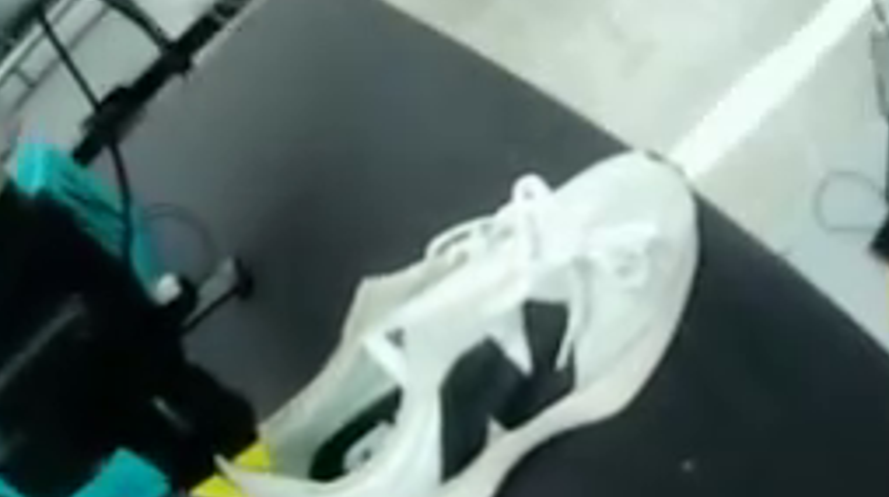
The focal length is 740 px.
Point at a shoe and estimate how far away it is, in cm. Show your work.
Pixel: (544, 309)
Opposite edges: (409, 271), (547, 438)
Apparent size = √((547 - 409)² + (438 - 271)²) = 217 px
Physical size ≈ 11.4 cm
Distance = focal length · physical size / apparent size = 740 · 11.4 / 217 = 38.9 cm
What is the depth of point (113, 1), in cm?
259.9
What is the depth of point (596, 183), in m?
0.402
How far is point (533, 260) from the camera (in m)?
0.371
